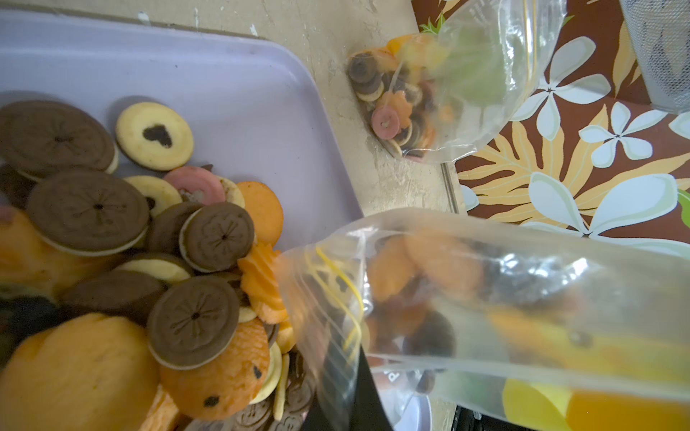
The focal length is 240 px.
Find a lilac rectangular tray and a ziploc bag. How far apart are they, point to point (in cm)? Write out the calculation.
Lilac rectangular tray: at (238, 86), depth ≈ 16.1 cm
Ziploc bag: at (442, 88), depth ≈ 25.5 cm
Difference across the image ≈ 18.0 cm
Depth difference = 25.5 - 16.1 = 9.4 cm
Total distance = √(difference across the image² + depth difference²) = √(18.0² + 9.4²) = 20.3 cm
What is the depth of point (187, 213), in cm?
10.9
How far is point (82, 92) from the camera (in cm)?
10.5
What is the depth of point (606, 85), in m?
0.398
